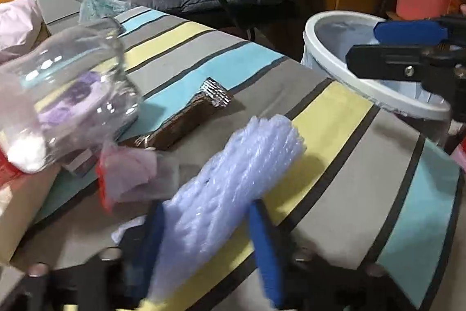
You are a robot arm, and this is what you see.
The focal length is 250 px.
Input: Suppose one were moved onto the camera's line of sight to the other, both keeping their distances. Which of the empty bottle at (37, 113) or the brown wrapper would do the blocking?
Output: The empty bottle.
Input: Leaving out the nearer of the empty bottle at (37, 113) and the brown wrapper to the camera, is the brown wrapper the one left?
Output: Yes.
Input: Suppose the picture is spun 180°: on which side of the brown wrapper does the empty bottle at (37, 113) land, right or left?
Output: Right.
Input: To centre the empty bottle at (37, 113) in the photo, should the empty bottle at (37, 113) be slid left or right, as seen from the camera?
Output: Right.
